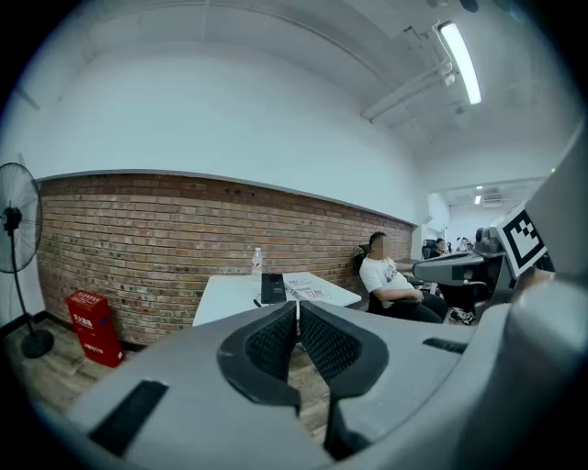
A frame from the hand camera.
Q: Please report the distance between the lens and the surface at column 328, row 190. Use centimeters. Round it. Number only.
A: 119
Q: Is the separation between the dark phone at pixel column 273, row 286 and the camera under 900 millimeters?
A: yes
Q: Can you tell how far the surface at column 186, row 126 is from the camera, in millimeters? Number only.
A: 673
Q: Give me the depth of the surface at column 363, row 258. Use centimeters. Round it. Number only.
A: 146
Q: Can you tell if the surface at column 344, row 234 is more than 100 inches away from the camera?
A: no
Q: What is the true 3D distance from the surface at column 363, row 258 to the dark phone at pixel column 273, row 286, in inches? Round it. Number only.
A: 46
